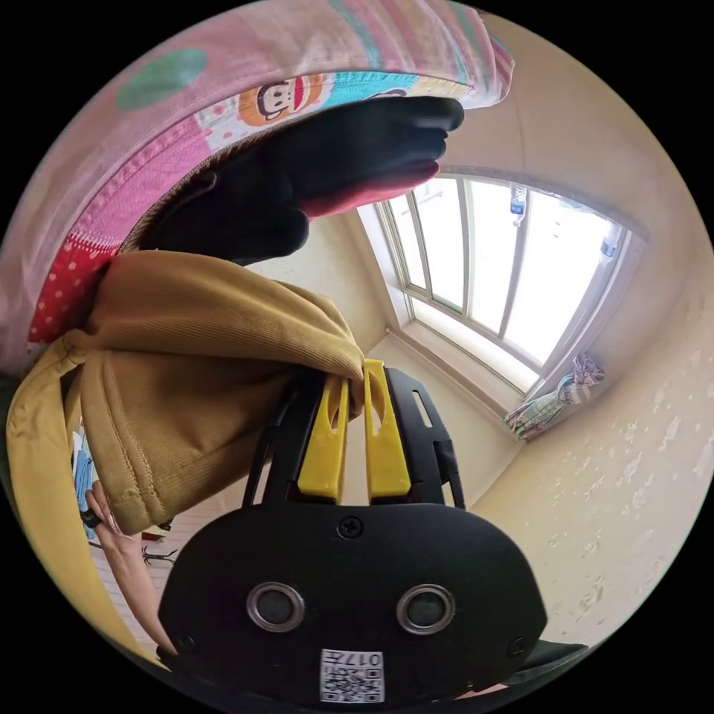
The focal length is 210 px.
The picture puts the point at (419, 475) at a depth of 0.065 m.
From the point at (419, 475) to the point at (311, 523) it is 0.038 m.
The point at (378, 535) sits 0.044 m from the camera.
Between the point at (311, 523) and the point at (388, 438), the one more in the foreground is the point at (311, 523).
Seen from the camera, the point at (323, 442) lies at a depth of 0.076 m.
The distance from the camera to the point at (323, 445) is 0.075 m.
